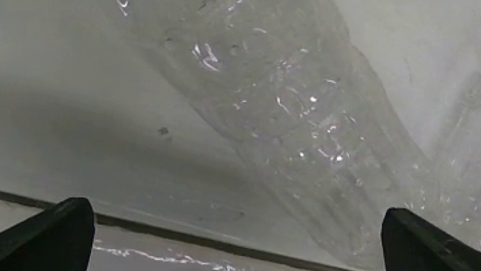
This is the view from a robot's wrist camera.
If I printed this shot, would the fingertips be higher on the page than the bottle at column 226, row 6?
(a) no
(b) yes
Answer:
a
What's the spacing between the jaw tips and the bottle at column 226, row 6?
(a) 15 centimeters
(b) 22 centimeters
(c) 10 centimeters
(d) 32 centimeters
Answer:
c
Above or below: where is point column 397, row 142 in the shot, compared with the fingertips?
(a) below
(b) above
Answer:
b
